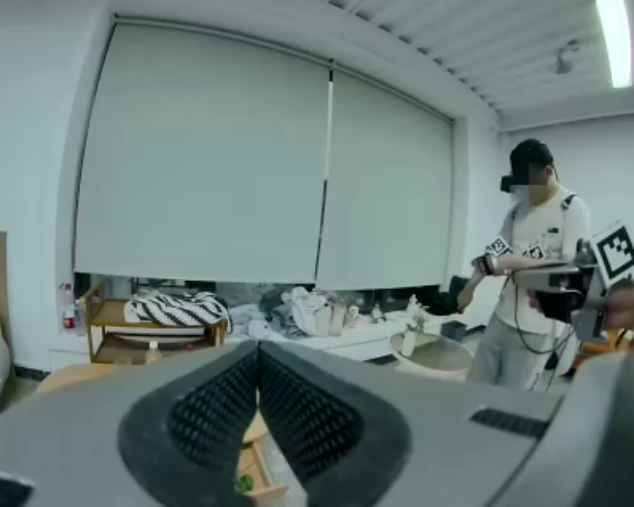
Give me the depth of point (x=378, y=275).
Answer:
around 2.26 meters
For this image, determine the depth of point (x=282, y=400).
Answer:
around 0.10 meters
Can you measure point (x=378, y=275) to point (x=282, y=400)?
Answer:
around 2.24 meters
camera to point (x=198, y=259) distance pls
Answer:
around 1.45 meters
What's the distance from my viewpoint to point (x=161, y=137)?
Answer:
around 1.19 meters
